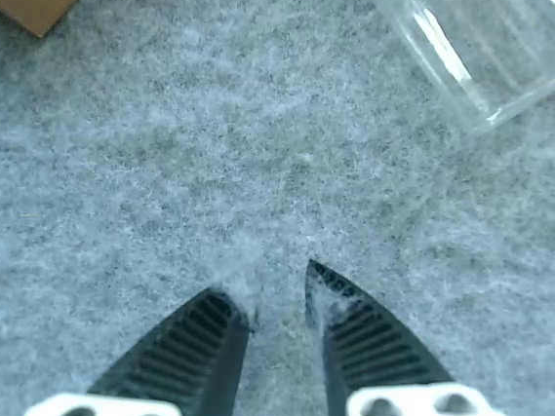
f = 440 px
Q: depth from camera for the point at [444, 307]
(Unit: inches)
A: The depth is 5.1in.
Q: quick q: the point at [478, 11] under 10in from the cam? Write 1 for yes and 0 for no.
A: 1
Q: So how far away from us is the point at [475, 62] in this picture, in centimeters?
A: 13.6cm.
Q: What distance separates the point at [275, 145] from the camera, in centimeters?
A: It's 13.8cm away.
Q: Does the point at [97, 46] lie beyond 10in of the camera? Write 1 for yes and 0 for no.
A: 0
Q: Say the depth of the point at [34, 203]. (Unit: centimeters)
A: 14.3cm, roughly.
